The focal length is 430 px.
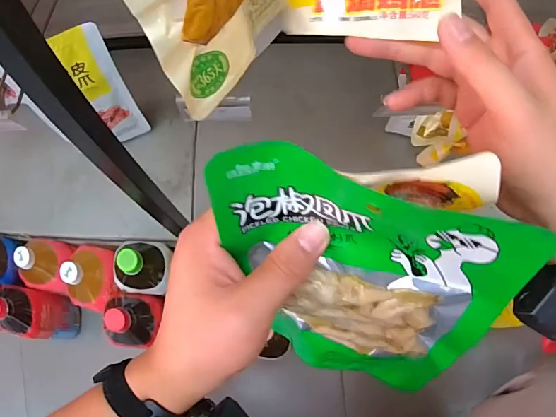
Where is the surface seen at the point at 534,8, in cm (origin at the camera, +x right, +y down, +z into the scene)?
(33.3, -25.8, 45.2)

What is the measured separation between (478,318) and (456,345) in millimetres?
39

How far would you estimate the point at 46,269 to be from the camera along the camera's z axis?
1.892 feet

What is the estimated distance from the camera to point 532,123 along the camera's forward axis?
0.188 metres

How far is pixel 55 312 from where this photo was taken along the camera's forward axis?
1.923 feet

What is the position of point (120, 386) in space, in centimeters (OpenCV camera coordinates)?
(-10.3, 11.5, 24.7)

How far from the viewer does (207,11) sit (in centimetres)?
23.4

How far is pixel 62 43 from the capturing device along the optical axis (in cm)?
43.0

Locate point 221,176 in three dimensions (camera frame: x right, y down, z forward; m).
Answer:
(-0.028, -0.015, 0.214)

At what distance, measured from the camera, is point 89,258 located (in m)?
0.585

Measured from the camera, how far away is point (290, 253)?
0.242 meters

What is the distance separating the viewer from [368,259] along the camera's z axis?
0.835 feet

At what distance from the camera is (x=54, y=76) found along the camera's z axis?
0.212m
